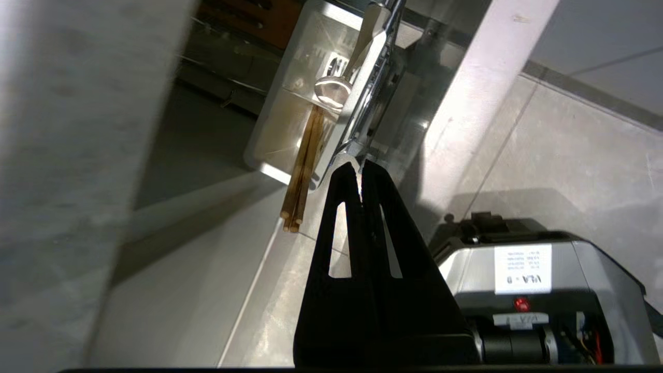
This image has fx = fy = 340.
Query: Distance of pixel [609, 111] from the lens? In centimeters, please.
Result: 76.8 cm
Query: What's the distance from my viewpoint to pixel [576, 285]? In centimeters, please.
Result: 63.8 cm
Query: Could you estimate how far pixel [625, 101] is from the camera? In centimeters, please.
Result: 68.1 cm
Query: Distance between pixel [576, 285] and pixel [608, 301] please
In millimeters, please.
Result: 92 mm
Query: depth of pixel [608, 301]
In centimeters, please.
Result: 66.0 cm
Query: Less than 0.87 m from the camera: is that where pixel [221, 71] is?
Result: Yep
